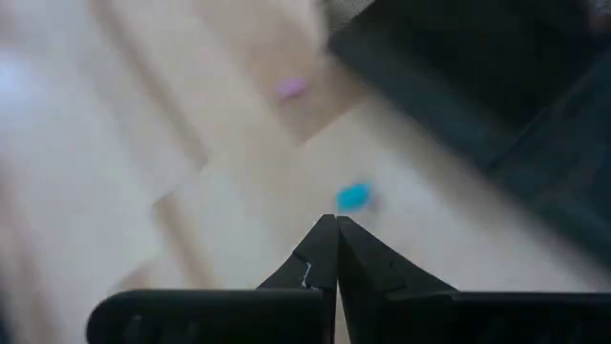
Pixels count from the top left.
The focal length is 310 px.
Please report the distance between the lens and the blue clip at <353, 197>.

15.3 centimetres

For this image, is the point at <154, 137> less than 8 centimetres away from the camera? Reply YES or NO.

NO

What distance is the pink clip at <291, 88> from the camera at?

18.1 centimetres

